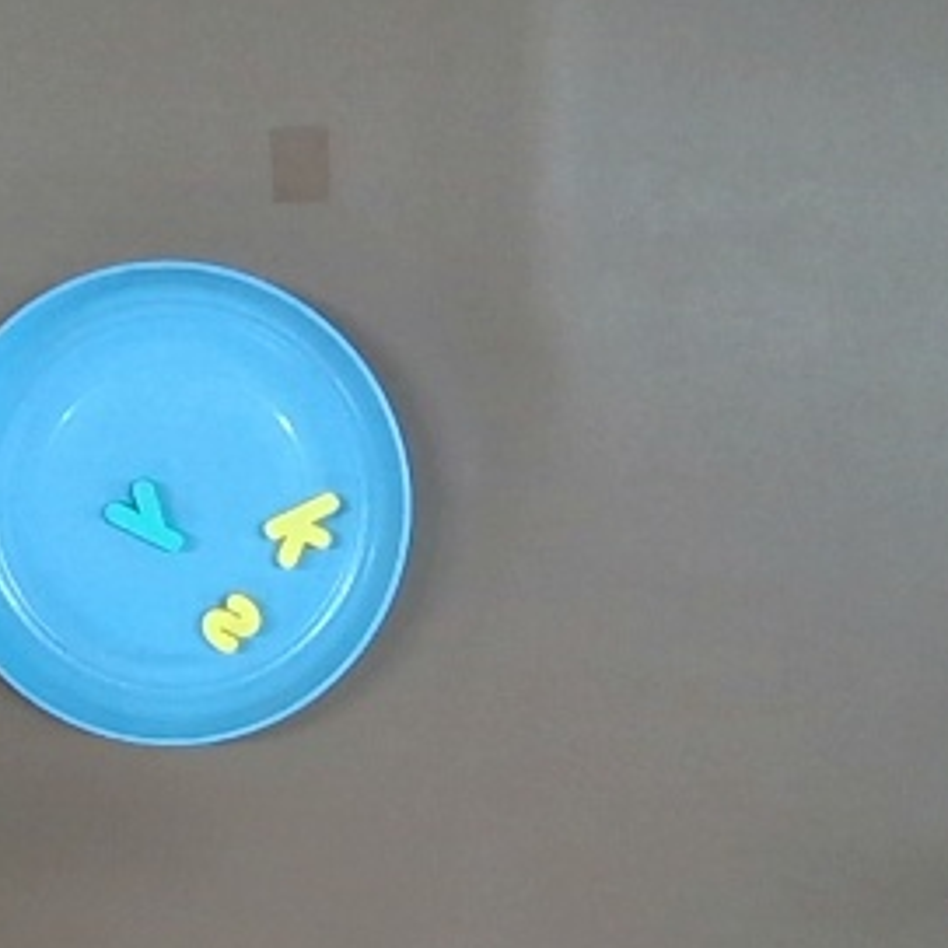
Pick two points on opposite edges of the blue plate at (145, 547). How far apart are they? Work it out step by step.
True size ≈ 19.8 cm
Edge pixels: (169, 264), (169, 743)
Size in the image = 743 − 264 = 479 px
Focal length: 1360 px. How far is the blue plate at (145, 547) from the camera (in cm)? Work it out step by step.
Distance from the camera = focal length × true size / size in the image = 1360 × 19.8 / 479 = 56.2 cm
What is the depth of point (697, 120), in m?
0.55
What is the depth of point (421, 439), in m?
0.57
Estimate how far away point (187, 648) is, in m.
0.58
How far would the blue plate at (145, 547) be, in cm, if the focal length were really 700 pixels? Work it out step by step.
Distance from the camera = focal length × true size / size in the image = 700 × 19.8 / 479 = 28.9 cm
